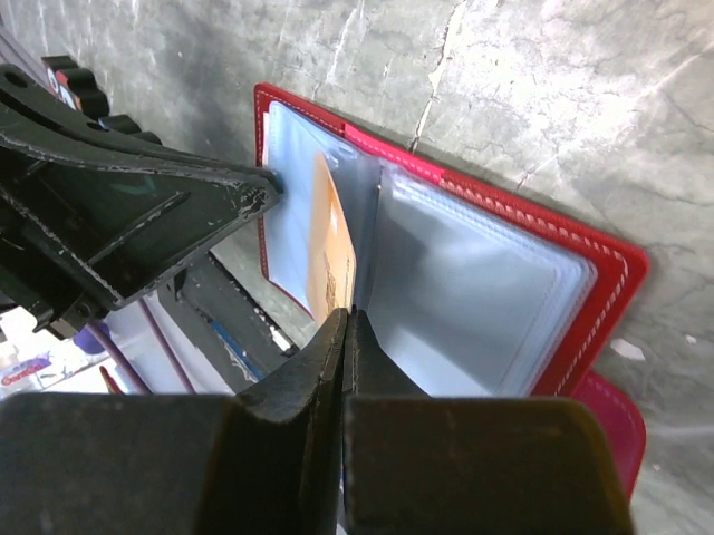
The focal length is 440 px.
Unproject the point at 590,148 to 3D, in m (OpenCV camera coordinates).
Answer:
(0.054, -0.028, 0.105)

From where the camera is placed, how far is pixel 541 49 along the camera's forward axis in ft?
0.341

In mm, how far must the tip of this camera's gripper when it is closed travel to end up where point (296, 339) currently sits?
112

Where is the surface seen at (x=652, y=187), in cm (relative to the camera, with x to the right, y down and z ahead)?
(6.5, -1.8, 9.9)

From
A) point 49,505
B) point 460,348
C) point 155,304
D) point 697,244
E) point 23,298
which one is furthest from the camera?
point 155,304

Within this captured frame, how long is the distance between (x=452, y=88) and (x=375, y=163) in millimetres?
37

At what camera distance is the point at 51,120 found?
0.560 feet

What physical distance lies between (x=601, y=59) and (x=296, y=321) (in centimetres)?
19.0

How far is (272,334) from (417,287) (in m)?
0.141

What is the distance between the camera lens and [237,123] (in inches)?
8.21

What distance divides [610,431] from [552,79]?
99 mm

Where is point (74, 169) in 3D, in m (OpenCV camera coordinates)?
(-0.114, -0.037, 0.169)

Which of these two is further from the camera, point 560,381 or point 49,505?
point 560,381

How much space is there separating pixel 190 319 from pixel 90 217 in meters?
0.195

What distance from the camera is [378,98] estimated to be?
14.4 centimetres

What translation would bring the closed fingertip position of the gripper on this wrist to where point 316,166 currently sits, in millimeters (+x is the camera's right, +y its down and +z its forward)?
(-13, -56, 17)

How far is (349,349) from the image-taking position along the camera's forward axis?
10.6 centimetres

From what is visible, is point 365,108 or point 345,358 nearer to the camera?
point 345,358

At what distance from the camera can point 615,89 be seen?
9.7 centimetres

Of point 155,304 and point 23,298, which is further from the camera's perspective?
point 155,304

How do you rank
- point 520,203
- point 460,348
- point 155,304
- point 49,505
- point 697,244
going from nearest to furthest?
point 49,505 → point 697,244 → point 520,203 → point 460,348 → point 155,304

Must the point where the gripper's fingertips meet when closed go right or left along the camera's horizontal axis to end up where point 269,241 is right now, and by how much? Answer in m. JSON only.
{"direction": "left", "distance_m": 0.042}

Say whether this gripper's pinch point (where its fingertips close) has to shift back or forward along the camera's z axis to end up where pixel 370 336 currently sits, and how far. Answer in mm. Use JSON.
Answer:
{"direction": "back", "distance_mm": 32}

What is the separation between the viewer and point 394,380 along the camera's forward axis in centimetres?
8.6

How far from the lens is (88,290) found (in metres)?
0.182

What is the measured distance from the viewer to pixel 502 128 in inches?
4.66

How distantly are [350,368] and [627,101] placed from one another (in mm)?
84
